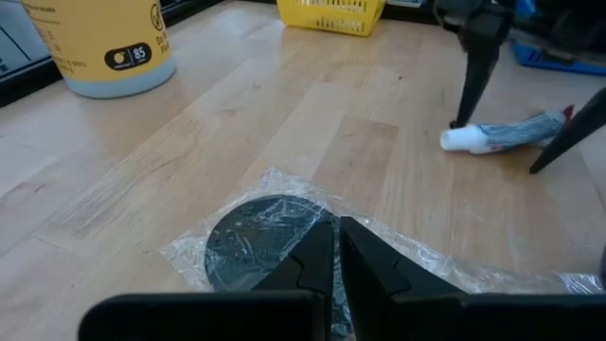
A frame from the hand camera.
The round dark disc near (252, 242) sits 17.4 cm from the camera.
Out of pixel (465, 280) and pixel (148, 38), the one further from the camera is pixel (148, 38).
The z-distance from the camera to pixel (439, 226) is 18.8 cm.
